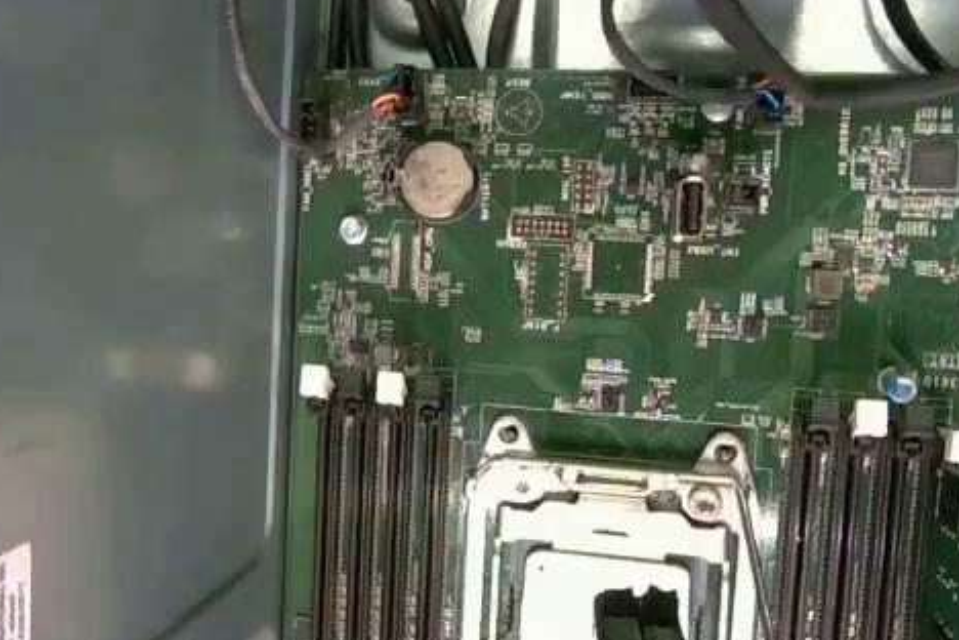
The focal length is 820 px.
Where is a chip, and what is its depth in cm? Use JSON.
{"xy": [933, 158], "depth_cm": 19.2}
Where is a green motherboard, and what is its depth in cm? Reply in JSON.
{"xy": [605, 261], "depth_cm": 20.9}
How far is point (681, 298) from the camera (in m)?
0.20
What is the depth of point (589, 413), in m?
0.21
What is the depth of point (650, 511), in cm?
20.4
